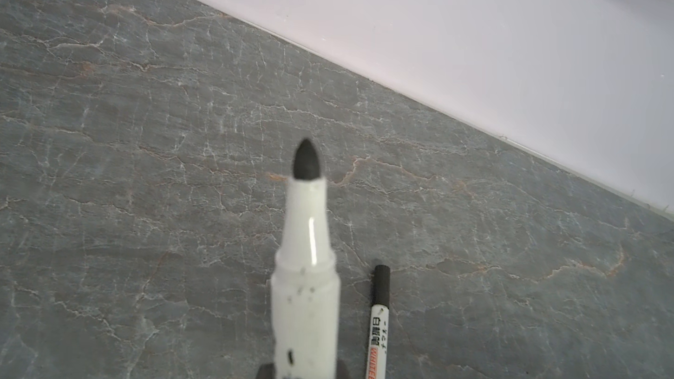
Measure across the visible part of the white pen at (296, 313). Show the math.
Physical size ≈ 1.3 cm
Opposite edges: (271, 313), (338, 313)
Size in pixels = 338 − 271 = 67 px
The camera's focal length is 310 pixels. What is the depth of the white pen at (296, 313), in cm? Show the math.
Distance from the camera = focal length × physical size ÷ size in pixels = 310 × 1.3 ÷ 67 = 6.0 cm
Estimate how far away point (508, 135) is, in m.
0.456
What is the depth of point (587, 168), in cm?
48.0
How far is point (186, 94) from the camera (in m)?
0.306
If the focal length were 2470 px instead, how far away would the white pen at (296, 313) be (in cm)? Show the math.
Distance from the camera = focal length × physical size ÷ size in pixels = 2470 × 1.3 ÷ 67 = 47.9 cm
